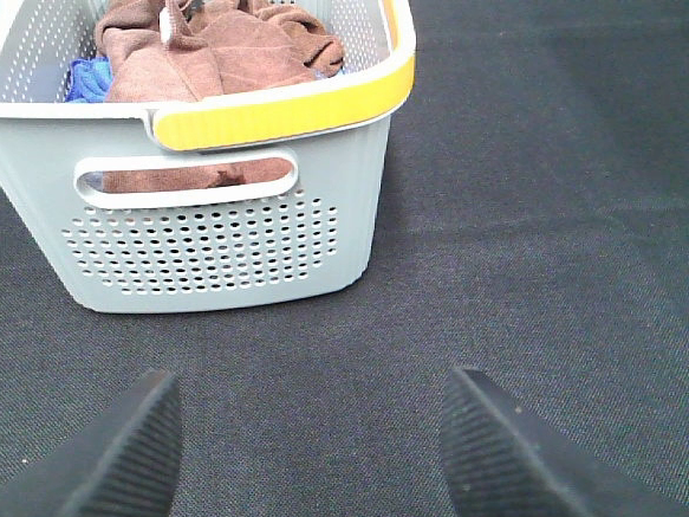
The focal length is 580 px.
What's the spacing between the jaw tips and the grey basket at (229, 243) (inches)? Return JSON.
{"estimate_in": 10.2}
